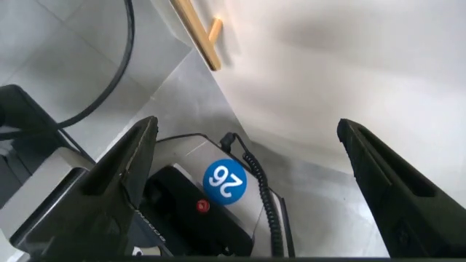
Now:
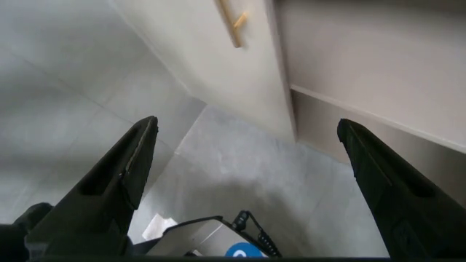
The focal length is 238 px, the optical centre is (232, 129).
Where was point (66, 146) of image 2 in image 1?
[19, 62]
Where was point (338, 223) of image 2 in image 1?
[306, 185]
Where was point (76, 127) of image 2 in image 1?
[32, 42]
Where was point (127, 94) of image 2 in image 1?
[96, 16]
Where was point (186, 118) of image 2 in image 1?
[165, 60]
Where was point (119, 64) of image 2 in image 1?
out of view
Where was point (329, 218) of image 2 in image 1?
[297, 180]
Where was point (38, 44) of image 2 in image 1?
out of view
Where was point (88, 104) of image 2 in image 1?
[46, 16]
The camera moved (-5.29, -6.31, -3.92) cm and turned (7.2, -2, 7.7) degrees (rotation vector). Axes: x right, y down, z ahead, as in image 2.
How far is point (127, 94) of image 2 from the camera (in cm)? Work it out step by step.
In image 1: (96, 16)
Lens distortion: small
Corrected for the turn = (96, 16) rotated by (-7.2, 2, -7.7) degrees = (101, 70)
Shift in x = 101 − 127 = -26 px
Pixels from centre = 101 − 232 = -131 px
Depth = (focal length × move right − pixels from centre × move ahead) / shift = (238 × (-5.29) − (-131) × (-3.92)) / (-26) = (-1259.02 − 513.52) / (-26) = -1772.54 / (-26) = 68.2 cm
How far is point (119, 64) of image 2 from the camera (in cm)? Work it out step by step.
In image 1: out of view, so can't triangulate
Depth by eye ≈ 60.4 cm
